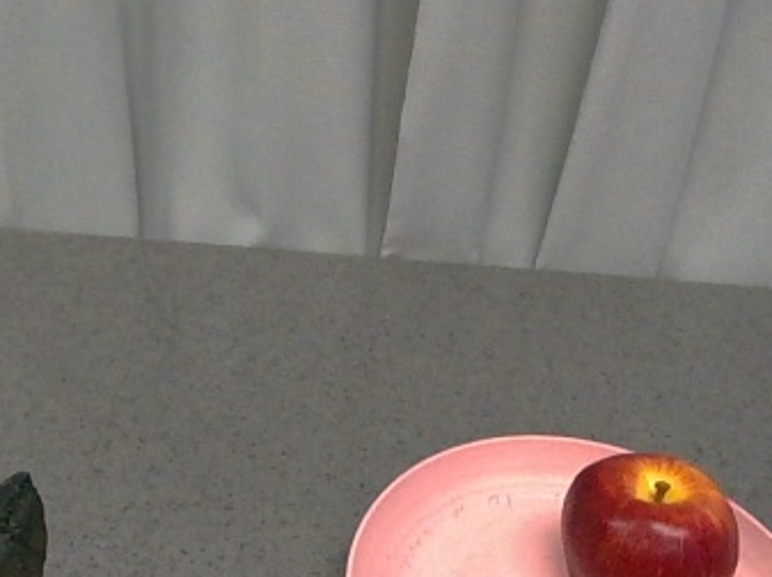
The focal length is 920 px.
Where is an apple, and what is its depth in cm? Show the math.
Pixel: (651, 550)
Opposite edges: (562, 544), (738, 544)
Size in the image = 738 − 562 = 176 px
Actual size ≈ 7.6 cm
Distance from the camera = focal length × actual size ÷ size in the image = 920 × 7.6 ÷ 176 = 39.7 cm
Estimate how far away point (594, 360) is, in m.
0.638
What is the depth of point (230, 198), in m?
0.732
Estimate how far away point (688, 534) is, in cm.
39.5
